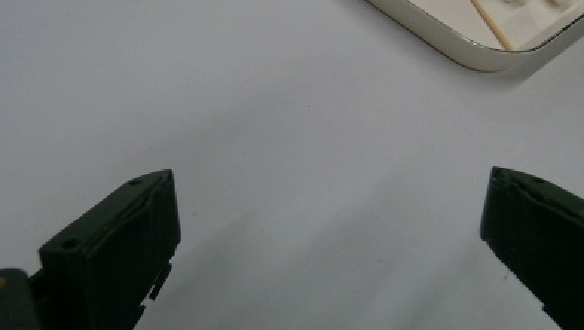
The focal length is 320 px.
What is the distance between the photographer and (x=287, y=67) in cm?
17.3

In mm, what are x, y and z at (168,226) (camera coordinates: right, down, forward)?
(-32, 16, 83)

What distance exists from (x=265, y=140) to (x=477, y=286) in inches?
4.00

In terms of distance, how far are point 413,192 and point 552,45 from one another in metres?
0.151

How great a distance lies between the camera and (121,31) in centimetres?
18.3

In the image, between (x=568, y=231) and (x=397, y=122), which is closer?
(x=568, y=231)

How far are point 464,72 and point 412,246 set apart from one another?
11.1cm

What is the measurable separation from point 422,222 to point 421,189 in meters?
0.015

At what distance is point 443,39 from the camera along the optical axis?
0.568ft

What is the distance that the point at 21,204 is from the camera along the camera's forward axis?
12.5cm

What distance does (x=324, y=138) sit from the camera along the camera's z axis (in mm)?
149

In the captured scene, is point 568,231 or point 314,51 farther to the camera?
point 314,51

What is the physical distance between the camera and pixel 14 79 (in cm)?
16.0

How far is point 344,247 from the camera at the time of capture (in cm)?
12.2

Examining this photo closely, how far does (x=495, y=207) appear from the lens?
0.083m

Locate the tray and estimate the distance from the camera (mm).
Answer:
(456,46), 170 mm

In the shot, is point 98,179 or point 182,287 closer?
point 182,287

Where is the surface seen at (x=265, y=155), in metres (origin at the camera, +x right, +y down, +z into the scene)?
(-0.012, -0.004, 0.142)
